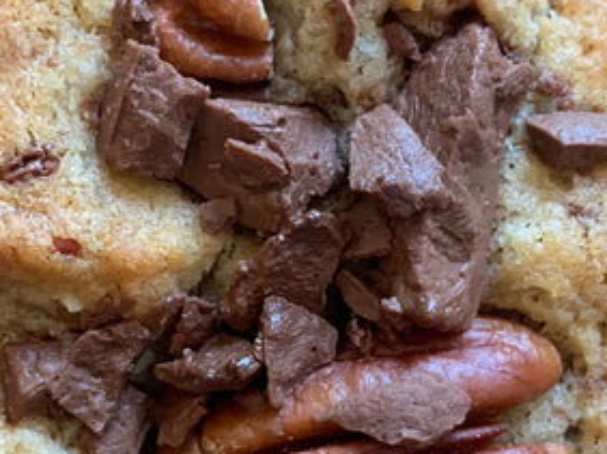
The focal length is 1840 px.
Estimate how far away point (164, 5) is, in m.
0.142
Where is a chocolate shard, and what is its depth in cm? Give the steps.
Location: (472, 168)
Opposite edges: (433, 328), (476, 24)
Size in pixels = √((476 - 433)² + (328 - 24)²) = 307 px
Physical size ≈ 2.4 cm
Depth = focal length · physical size / size in pixels = 1840 · 2.4 / 307 = 14.4 cm
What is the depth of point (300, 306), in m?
0.143
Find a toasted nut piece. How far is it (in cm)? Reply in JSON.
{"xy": [212, 22], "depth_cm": 14.1}
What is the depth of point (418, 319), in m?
0.139
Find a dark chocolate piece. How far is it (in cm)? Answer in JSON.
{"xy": [588, 138], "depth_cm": 14.6}
